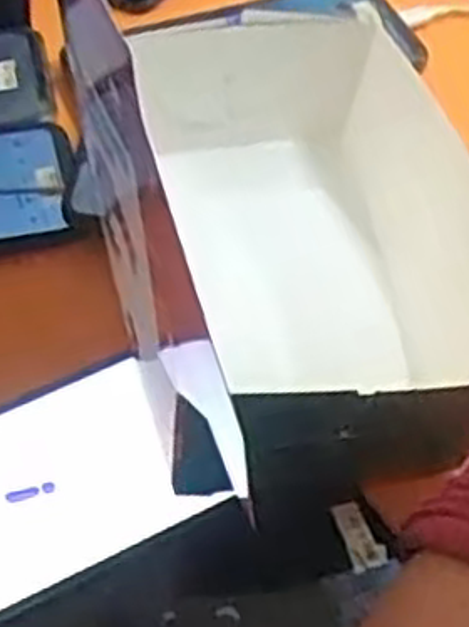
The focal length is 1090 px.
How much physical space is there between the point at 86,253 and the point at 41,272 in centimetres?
2.1

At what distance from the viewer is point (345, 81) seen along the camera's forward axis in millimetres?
483

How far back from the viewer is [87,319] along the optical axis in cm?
47.9

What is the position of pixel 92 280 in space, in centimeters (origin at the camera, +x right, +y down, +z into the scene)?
(-6.2, -1.4, 47.7)

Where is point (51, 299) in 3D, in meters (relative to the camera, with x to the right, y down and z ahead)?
(-0.080, -0.006, 0.474)

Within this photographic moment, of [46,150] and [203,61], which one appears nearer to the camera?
[203,61]

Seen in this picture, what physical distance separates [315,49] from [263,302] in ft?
0.351

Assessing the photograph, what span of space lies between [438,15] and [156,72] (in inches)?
7.87

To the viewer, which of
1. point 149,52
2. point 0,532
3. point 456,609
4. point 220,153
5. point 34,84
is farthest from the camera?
point 34,84

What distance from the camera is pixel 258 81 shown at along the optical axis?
0.470 m

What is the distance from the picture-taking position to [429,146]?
0.469 m

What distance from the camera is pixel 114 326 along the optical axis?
482 mm

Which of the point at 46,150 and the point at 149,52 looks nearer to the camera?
the point at 149,52

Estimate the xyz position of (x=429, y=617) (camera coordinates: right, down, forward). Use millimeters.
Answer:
(52, 82, 292)

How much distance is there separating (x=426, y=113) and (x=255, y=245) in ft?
0.286

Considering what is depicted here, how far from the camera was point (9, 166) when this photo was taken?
1.627ft

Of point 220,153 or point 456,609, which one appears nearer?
point 456,609

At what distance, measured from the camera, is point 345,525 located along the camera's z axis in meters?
0.384

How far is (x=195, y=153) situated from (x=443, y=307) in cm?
12.8

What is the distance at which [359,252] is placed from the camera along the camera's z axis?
1.570 ft

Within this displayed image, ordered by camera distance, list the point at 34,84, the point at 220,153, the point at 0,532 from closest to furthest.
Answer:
1. the point at 0,532
2. the point at 220,153
3. the point at 34,84

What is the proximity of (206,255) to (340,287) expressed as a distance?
0.061 m

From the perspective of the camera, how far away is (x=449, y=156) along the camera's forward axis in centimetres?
46.9
